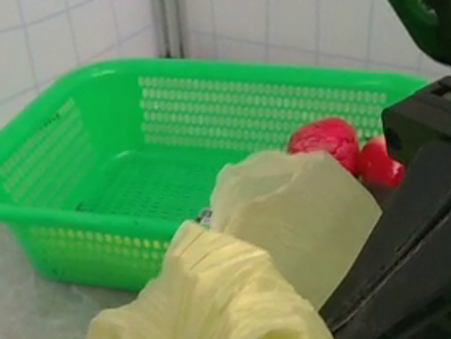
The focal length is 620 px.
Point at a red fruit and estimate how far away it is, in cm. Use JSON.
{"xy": [332, 136], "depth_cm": 55.8}
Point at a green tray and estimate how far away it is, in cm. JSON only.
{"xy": [110, 159], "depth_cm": 63.8}
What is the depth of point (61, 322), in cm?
46.8
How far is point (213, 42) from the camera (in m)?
0.91
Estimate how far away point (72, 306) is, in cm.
48.2
